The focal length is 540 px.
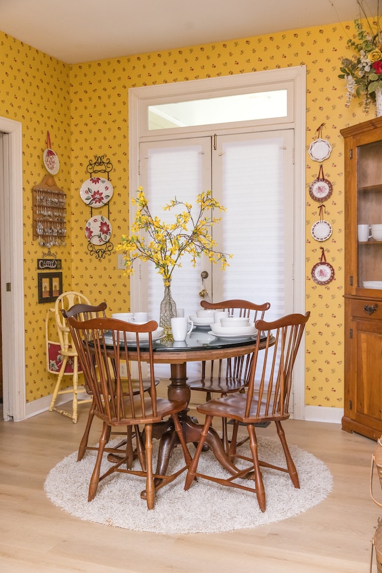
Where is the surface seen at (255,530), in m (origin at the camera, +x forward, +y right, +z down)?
(2.32, 0.28, 1.05)

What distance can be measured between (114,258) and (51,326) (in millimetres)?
769

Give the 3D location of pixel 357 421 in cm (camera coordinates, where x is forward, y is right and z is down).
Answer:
(359, 111, 90)

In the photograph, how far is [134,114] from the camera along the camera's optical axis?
4.43m

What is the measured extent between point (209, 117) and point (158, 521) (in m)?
3.03

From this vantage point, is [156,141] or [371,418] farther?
[156,141]

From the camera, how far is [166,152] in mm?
4367

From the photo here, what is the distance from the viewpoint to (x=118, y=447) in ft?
10.7

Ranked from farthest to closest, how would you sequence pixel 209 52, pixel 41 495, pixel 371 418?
1. pixel 209 52
2. pixel 371 418
3. pixel 41 495

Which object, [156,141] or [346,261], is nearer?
[346,261]

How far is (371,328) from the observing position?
3.45 m

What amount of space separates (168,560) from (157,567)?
6 cm

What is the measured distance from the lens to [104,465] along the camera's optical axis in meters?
3.05

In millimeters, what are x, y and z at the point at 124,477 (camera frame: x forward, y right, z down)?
(2883, -356, 1020)

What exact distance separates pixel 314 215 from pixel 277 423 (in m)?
1.80

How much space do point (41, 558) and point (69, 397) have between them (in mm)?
2522

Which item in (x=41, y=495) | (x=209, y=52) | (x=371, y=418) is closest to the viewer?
(x=41, y=495)

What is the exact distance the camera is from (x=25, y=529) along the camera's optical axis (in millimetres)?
2346

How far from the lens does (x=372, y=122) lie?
3381 mm

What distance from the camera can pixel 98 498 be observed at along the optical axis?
262 cm

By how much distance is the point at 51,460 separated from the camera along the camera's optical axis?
3154mm

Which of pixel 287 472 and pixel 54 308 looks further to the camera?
pixel 54 308

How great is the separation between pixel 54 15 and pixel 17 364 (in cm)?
248
